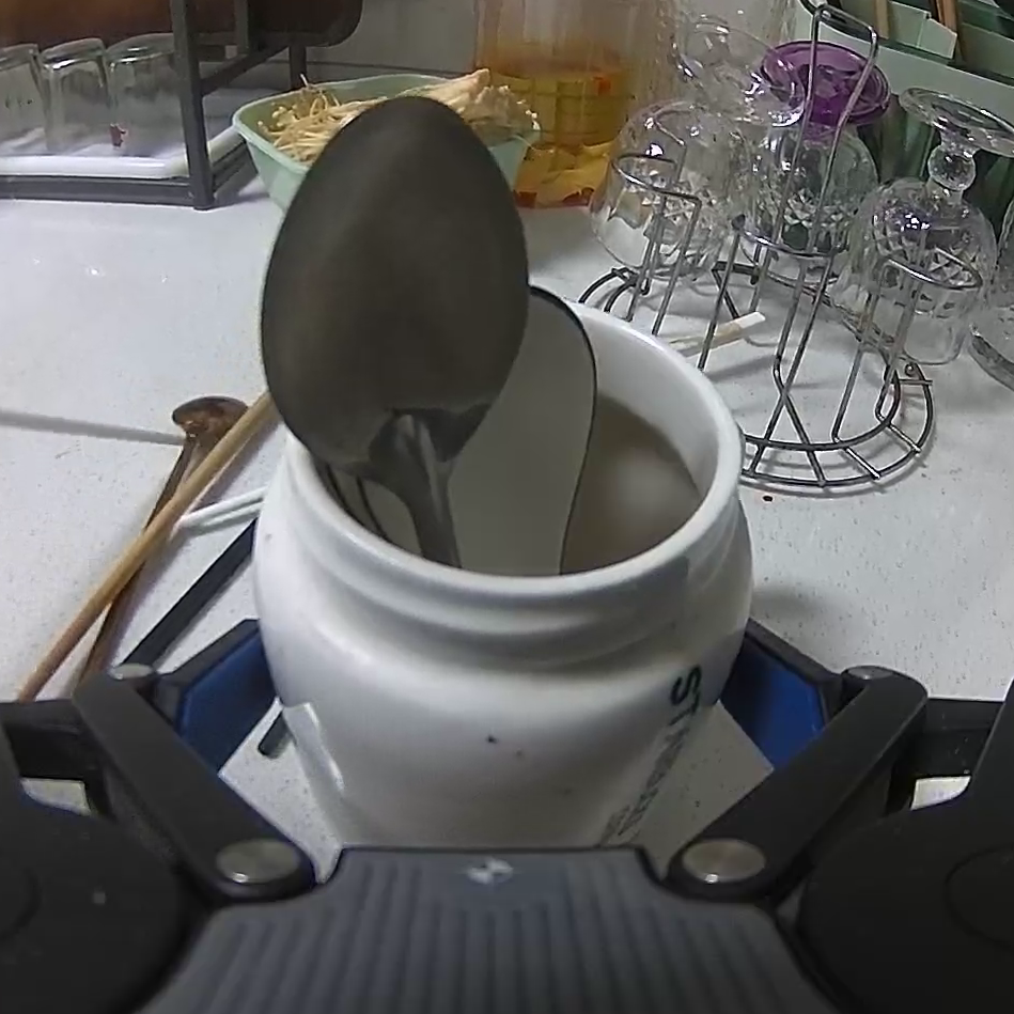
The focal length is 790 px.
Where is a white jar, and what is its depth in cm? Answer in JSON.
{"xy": [454, 710], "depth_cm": 8.7}
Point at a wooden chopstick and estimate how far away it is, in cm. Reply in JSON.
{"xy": [121, 575], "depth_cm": 23.4}
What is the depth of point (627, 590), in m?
0.08
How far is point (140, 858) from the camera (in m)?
0.05
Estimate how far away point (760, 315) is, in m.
0.36
